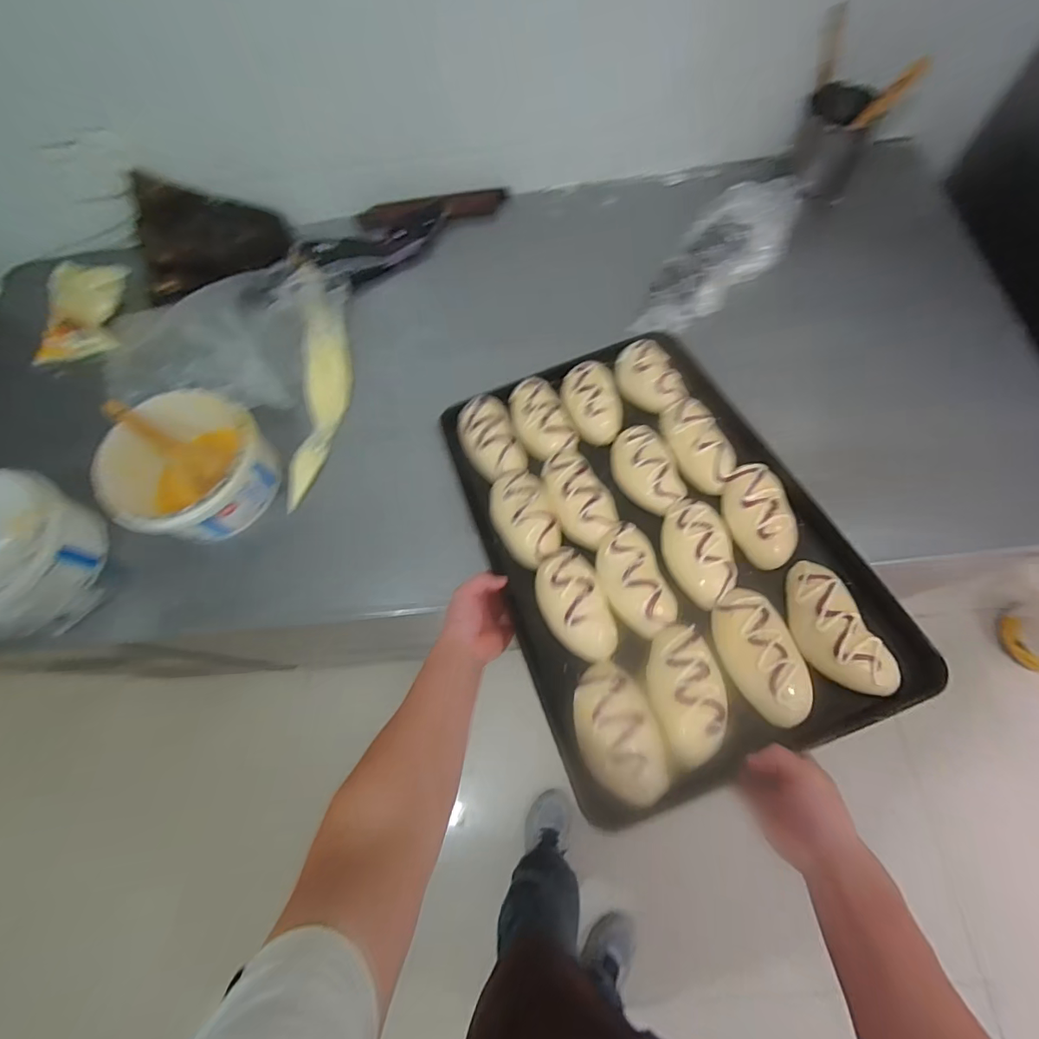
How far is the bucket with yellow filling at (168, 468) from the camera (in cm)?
73.4
